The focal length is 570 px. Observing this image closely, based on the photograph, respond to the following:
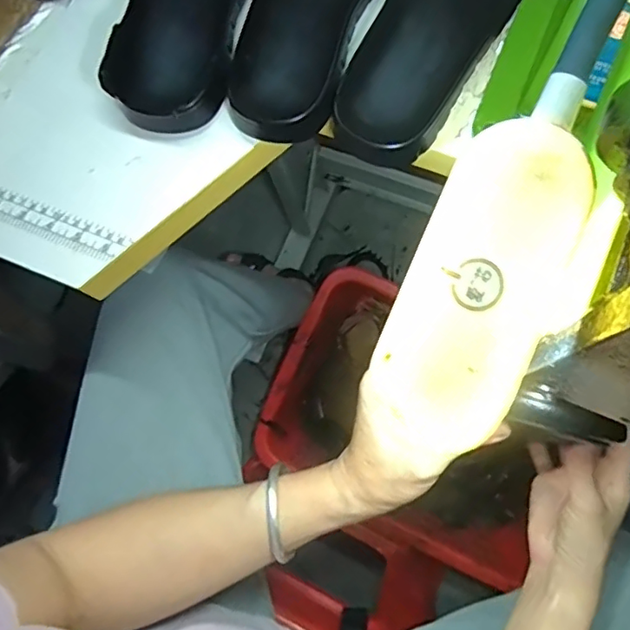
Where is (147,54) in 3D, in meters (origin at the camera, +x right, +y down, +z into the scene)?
(-0.134, -0.211, 0.452)

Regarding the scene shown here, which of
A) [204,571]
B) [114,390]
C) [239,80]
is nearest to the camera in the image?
[204,571]

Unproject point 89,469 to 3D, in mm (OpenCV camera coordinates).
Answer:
(-206, 141, 563)

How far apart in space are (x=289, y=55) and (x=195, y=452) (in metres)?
0.385

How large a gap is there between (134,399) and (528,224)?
1.701 ft

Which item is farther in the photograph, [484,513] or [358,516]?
[484,513]

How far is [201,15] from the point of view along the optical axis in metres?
0.461

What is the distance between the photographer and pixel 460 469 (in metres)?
0.954

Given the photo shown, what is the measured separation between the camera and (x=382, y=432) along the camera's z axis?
1.087 feet

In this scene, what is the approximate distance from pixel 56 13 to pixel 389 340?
0.513 meters

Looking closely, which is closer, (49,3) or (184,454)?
(49,3)

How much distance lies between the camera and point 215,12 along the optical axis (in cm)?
45.9

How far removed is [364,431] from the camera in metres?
0.340

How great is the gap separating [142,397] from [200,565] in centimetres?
23.8

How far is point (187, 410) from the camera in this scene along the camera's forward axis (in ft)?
1.937

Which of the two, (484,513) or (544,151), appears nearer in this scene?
(544,151)

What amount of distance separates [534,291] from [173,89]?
1.354 ft

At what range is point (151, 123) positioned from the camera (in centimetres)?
43.8

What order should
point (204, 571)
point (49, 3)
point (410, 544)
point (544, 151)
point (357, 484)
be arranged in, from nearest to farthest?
point (544, 151) → point (357, 484) → point (204, 571) → point (49, 3) → point (410, 544)

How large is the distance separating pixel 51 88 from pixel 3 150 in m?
0.065

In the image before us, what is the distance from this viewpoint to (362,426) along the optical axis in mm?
342

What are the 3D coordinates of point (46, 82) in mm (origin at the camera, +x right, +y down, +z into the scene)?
(-225, -197, 483)

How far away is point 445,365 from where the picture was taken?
0.428 feet
